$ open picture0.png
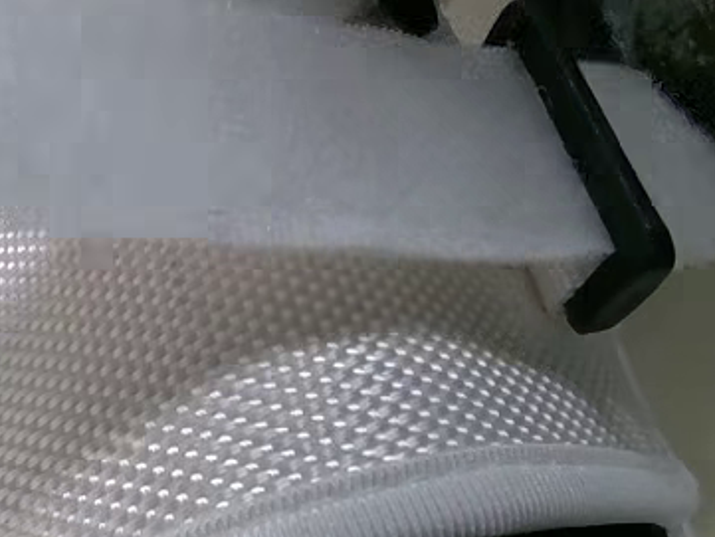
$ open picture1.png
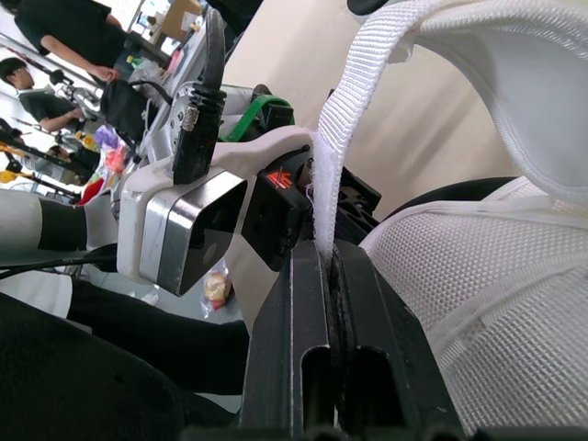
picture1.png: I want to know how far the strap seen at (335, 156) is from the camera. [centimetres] 8.0 cm
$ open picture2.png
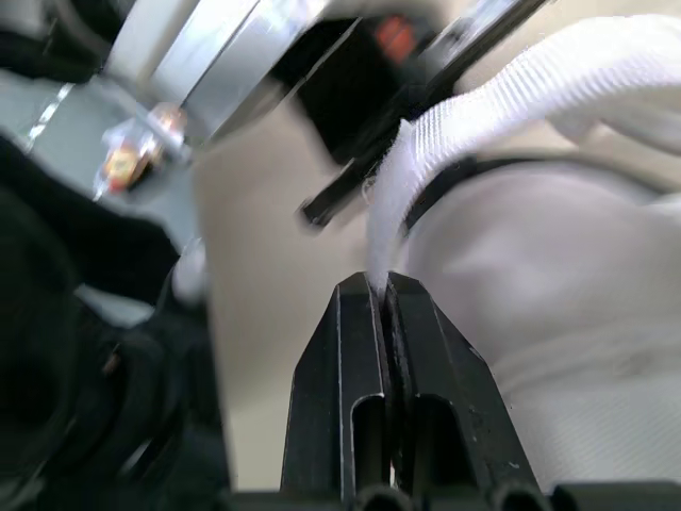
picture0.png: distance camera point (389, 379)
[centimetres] 6.5 cm
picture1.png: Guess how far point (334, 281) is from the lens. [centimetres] 7.8 cm
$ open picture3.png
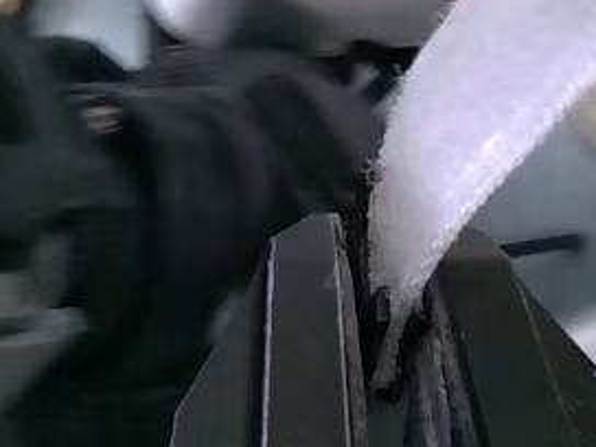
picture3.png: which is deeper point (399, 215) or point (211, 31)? point (211, 31)
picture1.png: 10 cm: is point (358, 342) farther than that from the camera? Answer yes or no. no
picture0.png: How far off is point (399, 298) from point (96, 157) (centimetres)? 2.8 cm
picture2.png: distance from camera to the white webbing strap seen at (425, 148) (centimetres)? 7.2 cm
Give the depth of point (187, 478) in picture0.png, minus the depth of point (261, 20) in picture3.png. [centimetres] -28.3 cm
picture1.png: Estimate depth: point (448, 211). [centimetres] 11.3 cm
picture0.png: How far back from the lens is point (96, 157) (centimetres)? 6.0 cm
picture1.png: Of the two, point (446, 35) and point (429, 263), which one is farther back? point (429, 263)
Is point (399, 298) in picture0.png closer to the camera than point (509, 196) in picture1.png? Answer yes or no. yes
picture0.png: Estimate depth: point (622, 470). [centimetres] 7.4 cm
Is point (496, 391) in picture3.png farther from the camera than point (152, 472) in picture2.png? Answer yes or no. no
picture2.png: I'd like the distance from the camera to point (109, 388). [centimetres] 25.5 cm
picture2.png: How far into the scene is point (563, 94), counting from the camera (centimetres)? 6.4 cm
